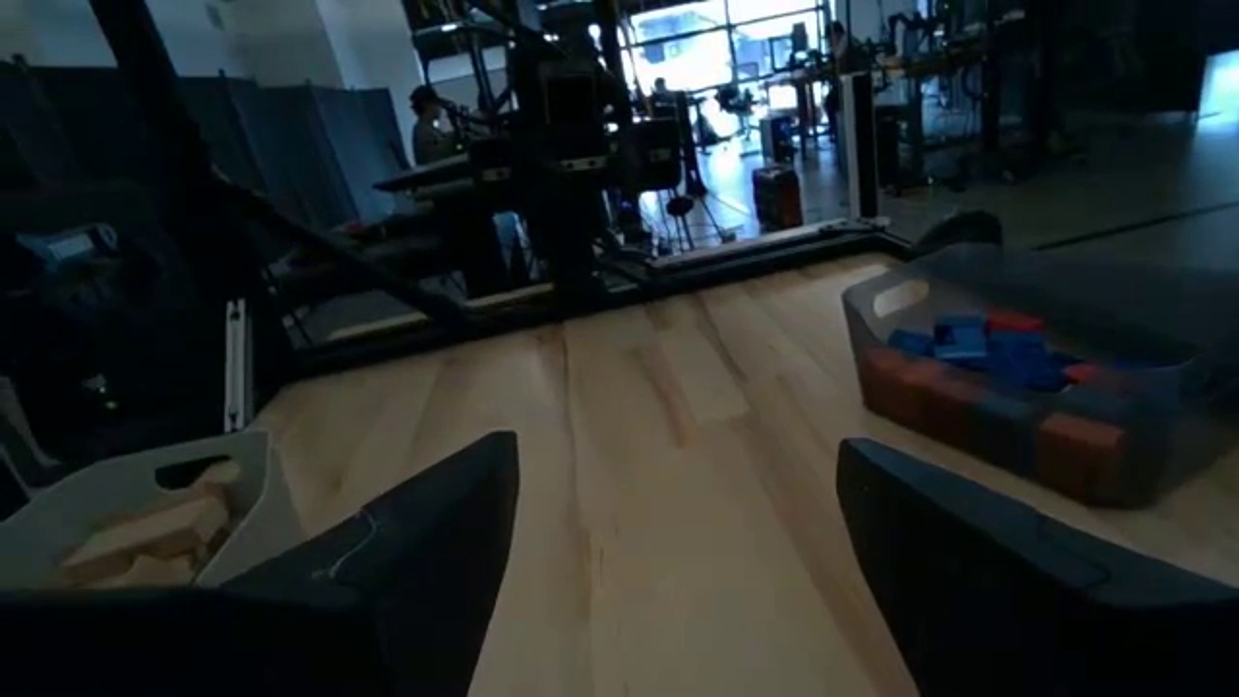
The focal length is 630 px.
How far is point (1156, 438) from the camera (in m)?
0.296
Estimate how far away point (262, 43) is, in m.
4.148
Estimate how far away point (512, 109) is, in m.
0.590
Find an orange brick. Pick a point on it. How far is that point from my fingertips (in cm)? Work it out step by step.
Where the fingertips would meet: at (687, 460), depth ≈ 10.9 cm
Orange brick: at (1077, 442), depth ≈ 31.0 cm
Ahead = object depth - fingertip depth = 31.0 - 10.9 = 20.1 cm
Right of the fingertips ≈ 21.4 cm
Down from the fingertips ≈ 2.6 cm
Straight-line distance = √(ahead² + right² + down²) = √(20.1² + 21.4² + 2.6²) = 29.5 cm
